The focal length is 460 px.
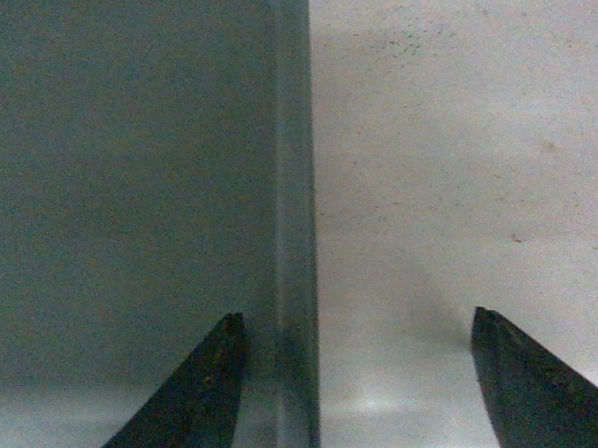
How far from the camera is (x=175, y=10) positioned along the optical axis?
4.90 inches

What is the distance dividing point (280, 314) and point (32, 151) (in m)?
0.074

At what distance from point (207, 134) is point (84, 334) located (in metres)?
0.055

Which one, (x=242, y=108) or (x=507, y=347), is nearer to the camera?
(x=507, y=347)

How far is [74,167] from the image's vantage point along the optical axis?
11.4cm

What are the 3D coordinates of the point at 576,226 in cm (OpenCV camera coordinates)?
(6.6, 0.1, 10.8)

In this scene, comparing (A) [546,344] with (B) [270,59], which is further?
(B) [270,59]

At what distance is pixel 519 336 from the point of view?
0.090 m

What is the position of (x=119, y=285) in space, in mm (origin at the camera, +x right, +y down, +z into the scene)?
(-43, 15, 111)

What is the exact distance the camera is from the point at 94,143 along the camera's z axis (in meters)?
0.116

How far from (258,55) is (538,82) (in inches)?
2.84

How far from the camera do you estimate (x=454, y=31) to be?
0.396 ft

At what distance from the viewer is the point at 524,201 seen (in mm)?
109

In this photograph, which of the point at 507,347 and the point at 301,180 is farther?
the point at 301,180

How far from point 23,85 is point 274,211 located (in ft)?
0.248

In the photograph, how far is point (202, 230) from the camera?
0.109 meters

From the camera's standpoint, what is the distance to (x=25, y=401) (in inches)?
4.09

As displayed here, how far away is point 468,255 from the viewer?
4.10 inches

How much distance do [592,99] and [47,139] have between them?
0.450 feet

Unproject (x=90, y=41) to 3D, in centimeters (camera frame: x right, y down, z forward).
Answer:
(-5.6, -4.9, 12.5)
